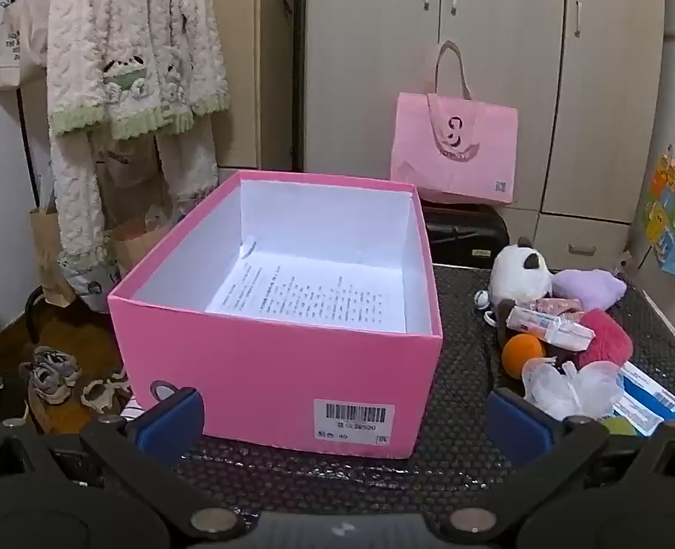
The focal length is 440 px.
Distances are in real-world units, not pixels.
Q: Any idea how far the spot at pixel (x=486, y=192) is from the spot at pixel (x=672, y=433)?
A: In the real scene, the spot at pixel (x=486, y=192) and the spot at pixel (x=672, y=433) are separated by 41.1 in, point to point.
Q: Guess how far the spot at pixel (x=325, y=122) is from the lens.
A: The spot at pixel (x=325, y=122) is at a depth of 45.8 in.
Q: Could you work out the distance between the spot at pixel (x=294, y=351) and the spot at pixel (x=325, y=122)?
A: The actual distance between the spot at pixel (x=294, y=351) and the spot at pixel (x=325, y=122) is close to 40.4 in.
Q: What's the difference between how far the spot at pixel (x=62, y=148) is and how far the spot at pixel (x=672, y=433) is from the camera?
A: How much farther the spot at pixel (x=62, y=148) is than the spot at pixel (x=672, y=433) from the camera: 29.7 in.
